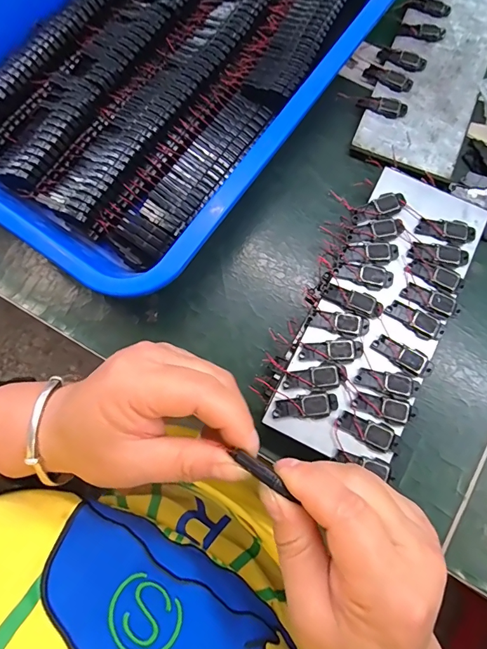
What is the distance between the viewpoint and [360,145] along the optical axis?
303 mm

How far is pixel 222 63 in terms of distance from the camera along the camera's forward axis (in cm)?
29.8

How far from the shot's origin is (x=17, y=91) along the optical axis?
0.303 m

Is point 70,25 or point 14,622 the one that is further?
point 70,25

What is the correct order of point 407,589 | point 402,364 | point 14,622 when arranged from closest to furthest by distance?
point 407,589
point 14,622
point 402,364

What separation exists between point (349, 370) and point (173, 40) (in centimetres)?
28.4

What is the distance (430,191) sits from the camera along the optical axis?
0.275 meters

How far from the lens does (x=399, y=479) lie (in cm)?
25.6

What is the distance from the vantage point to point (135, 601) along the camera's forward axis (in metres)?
0.206

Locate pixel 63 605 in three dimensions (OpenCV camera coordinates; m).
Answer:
(-0.083, 0.131, 0.191)

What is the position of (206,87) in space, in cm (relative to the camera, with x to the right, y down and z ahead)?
(-2.8, -17.9, 30.1)

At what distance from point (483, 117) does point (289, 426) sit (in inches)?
11.63

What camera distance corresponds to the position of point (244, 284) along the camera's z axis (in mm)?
291

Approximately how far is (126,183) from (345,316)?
181mm

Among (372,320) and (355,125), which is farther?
(355,125)

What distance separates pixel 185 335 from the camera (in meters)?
0.286

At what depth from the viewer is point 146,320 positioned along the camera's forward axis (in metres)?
0.289

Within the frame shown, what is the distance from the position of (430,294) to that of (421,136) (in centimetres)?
13.8

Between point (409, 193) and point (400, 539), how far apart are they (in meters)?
0.217

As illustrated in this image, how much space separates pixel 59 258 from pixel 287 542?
0.202 meters

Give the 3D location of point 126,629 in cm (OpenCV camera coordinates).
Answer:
(-5.6, 14.7, 19.7)

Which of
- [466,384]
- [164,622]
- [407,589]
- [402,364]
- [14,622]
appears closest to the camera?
[407,589]

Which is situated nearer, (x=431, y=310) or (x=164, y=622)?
(x=164, y=622)
